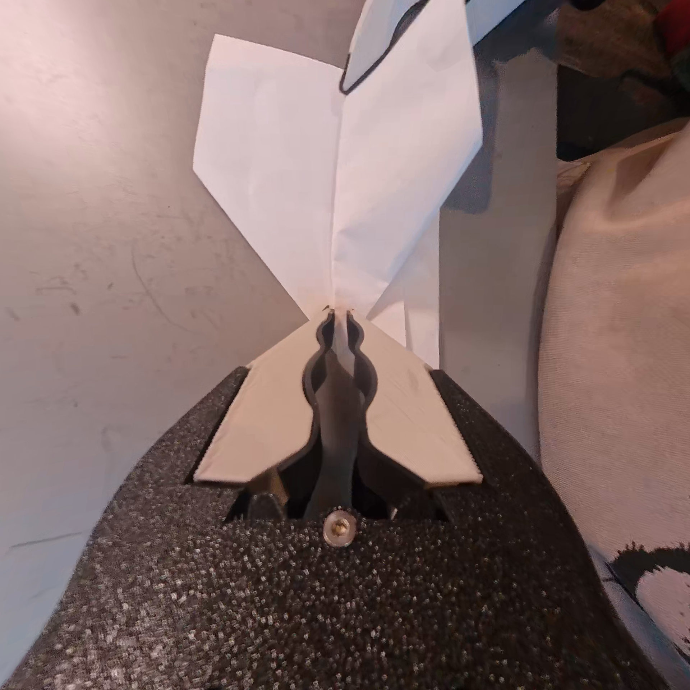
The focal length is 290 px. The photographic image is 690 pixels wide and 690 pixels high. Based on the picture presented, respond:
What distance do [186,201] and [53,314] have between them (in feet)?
0.257

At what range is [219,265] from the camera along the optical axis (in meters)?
0.146

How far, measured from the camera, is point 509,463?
68 mm

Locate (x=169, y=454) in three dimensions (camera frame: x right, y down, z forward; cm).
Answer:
(-4.2, 2.6, 6.9)

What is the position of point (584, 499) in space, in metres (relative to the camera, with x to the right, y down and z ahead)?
(0.127, 0.082, 0.153)

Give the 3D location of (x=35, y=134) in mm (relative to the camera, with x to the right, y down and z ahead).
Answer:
(-143, -97, 134)

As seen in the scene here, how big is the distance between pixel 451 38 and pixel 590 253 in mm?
139

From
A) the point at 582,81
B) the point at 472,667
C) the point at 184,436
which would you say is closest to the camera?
the point at 472,667

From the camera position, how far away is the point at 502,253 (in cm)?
18.9

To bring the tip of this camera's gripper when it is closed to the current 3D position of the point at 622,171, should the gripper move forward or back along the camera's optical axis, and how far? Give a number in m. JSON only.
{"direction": "forward", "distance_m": 0.030}

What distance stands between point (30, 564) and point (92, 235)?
13.7 cm

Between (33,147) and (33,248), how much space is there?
0.160ft

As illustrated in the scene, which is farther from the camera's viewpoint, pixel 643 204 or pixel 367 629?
pixel 643 204

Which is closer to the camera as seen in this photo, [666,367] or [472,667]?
[472,667]

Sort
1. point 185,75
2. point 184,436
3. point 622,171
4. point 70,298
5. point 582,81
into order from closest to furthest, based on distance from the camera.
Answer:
1. point 184,436
2. point 70,298
3. point 185,75
4. point 622,171
5. point 582,81

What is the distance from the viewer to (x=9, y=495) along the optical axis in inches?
4.46

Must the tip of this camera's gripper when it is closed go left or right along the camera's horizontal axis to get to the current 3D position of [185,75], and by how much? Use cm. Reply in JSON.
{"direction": "left", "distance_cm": 8.5}

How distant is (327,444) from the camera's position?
14.6 cm

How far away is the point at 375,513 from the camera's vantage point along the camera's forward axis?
144mm

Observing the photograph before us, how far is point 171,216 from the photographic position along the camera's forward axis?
14.3 centimetres

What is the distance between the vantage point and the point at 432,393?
0.087 meters

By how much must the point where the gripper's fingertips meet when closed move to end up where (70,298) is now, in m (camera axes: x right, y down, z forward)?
(-0.121, -0.006, -0.025)

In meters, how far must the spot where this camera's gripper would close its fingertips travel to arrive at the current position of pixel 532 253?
0.142

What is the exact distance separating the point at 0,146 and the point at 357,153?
16.5cm

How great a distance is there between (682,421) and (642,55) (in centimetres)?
225.1

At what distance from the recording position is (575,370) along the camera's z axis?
167mm

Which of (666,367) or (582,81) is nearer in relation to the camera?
(666,367)
